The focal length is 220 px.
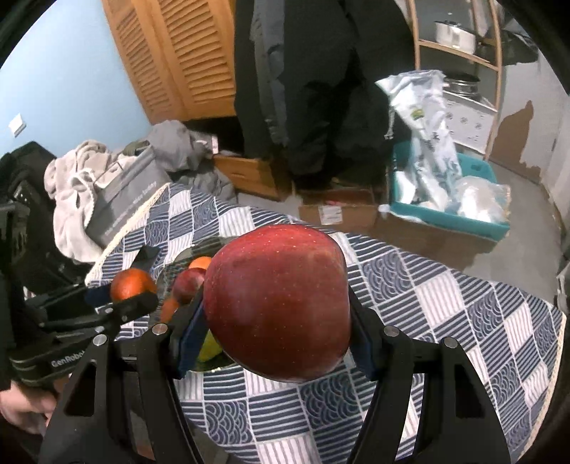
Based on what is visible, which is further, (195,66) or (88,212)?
(195,66)

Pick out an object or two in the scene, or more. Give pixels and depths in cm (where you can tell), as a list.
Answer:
- bowl (178,266)
- teal bin (449,200): 41.8 cm
- big red apple (278,303): 7.6 cm

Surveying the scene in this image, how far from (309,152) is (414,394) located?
0.58 meters

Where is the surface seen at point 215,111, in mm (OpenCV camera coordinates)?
(-234, -464, 745)

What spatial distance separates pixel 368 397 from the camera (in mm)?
216

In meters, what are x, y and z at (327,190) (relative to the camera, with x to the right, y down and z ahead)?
(0.198, -0.155, 0.812)

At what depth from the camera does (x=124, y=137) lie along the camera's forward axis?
2.977 ft

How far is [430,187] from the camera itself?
1.421 feet

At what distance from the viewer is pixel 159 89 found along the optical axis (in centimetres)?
75.9

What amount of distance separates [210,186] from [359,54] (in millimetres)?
793

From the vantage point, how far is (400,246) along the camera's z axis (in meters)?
0.53

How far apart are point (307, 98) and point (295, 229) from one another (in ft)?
1.51

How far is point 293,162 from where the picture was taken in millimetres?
593

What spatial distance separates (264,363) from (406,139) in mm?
672

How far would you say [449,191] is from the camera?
41.5cm

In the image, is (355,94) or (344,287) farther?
(355,94)

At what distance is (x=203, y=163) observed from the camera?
37.25 inches

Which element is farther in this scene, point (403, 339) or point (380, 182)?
point (380, 182)
